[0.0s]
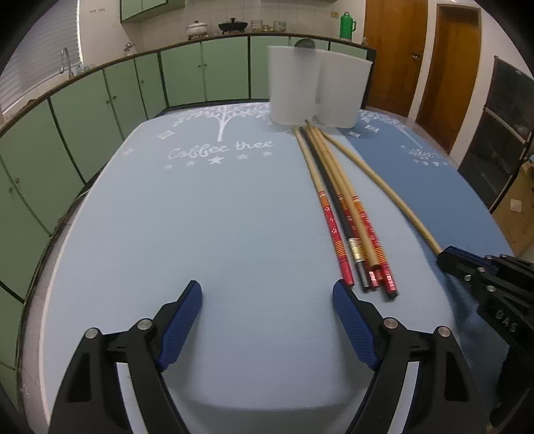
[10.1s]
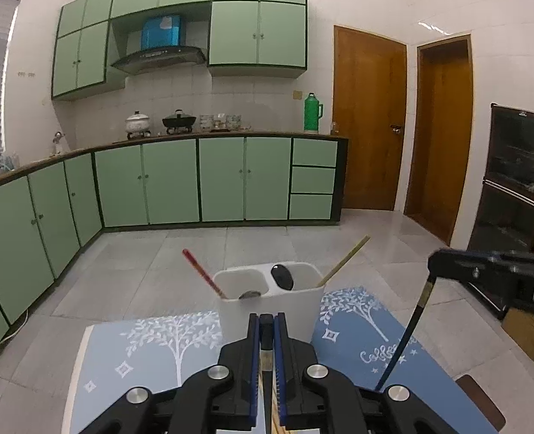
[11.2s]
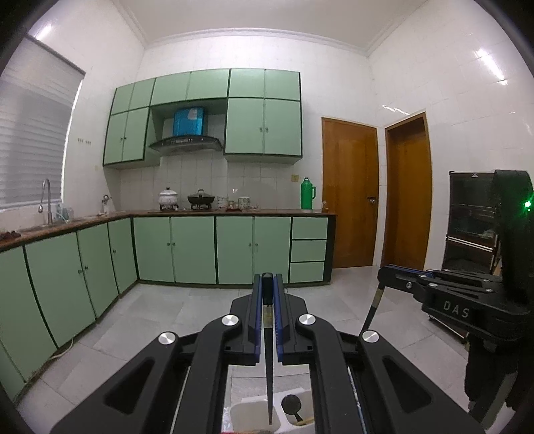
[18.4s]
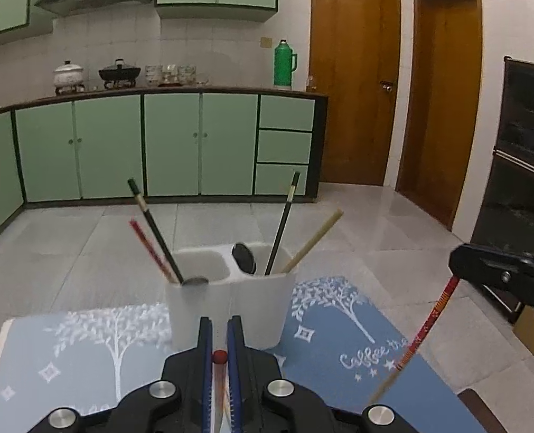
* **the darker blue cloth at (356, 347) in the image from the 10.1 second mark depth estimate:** 37.6 cm.
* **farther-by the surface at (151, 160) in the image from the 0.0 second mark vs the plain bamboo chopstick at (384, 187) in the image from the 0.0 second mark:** 3.3 cm.
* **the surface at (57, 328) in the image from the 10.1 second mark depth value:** 93.6 cm.
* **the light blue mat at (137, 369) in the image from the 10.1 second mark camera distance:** 31.3 cm.
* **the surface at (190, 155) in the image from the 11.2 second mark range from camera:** 232.0 cm.
